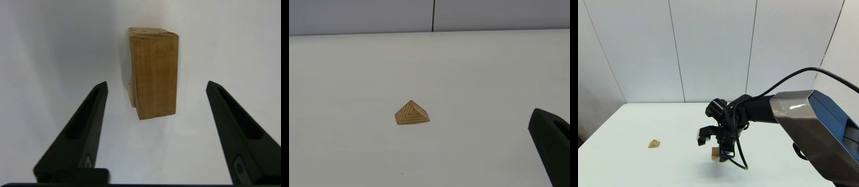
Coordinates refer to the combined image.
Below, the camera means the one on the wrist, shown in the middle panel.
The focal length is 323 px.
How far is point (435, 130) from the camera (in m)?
0.449
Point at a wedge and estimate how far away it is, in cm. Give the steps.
Location: (412, 113)
Edges: (395, 114), (425, 110)
Apparent size = √((425 - 395)² + (114 - 110)²) = 30 px
Real size ≈ 4.4 cm
Distance from the camera = focal length · real size / apparent size = 323 · 4.4 / 30 = 47.4 cm
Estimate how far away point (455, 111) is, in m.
0.484
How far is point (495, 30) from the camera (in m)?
0.708
